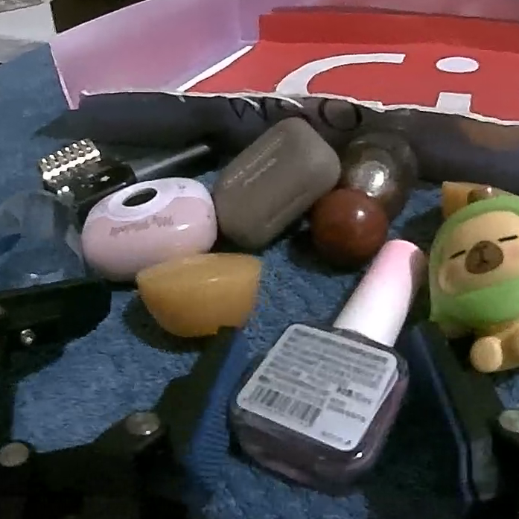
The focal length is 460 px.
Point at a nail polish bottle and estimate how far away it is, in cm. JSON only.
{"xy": [314, 415], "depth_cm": 9.2}
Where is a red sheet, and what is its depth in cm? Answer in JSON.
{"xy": [492, 68], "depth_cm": 31.7}
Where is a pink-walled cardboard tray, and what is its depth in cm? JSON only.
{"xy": [128, 68], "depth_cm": 29.2}
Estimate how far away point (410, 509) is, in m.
0.089
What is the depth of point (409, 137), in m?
0.179
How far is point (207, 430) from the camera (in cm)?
8.0
